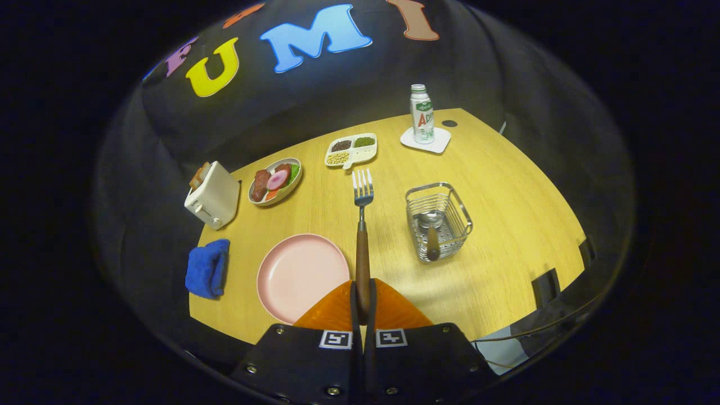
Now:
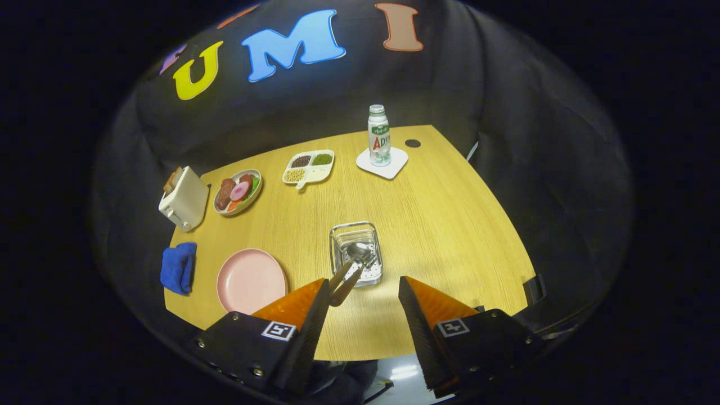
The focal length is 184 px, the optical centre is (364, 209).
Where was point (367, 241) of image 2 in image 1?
[437, 208]
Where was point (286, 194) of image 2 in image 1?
[330, 177]
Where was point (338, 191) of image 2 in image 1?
[388, 168]
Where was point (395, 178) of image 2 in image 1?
[444, 152]
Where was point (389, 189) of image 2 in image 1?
[441, 163]
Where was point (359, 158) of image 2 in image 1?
[402, 138]
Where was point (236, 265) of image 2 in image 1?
[281, 255]
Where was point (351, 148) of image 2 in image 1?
[390, 130]
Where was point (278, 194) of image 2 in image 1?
[322, 178]
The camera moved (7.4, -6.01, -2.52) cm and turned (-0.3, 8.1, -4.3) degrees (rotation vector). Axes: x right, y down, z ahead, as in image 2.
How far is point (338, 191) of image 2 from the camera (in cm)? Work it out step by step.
In image 1: (388, 168)
Lens distortion: too large to triangulate
Depth by eye ≈ 46.9 cm
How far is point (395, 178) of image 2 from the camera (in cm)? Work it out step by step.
In image 1: (444, 152)
Lens distortion: too large to triangulate
Depth by eye ≈ 47.4 cm
